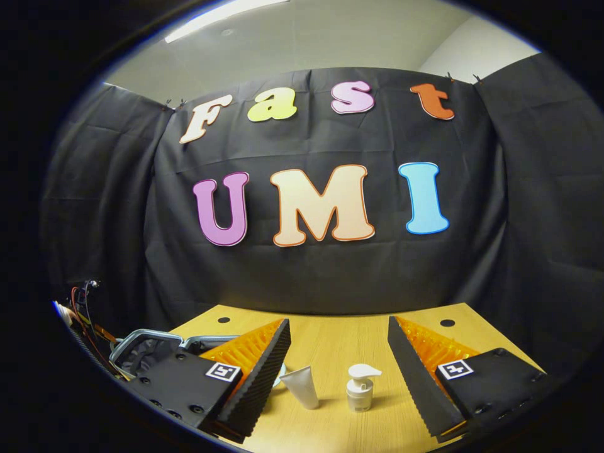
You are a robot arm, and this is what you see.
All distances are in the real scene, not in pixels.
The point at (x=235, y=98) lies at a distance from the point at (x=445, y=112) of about 1329mm.
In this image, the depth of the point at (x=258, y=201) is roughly 852mm.
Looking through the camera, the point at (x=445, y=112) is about 762mm away.
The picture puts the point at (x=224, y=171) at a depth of 931mm.
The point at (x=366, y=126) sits 837mm from the camera.
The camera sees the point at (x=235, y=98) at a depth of 1088mm.
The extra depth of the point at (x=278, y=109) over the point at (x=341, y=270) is 218mm.
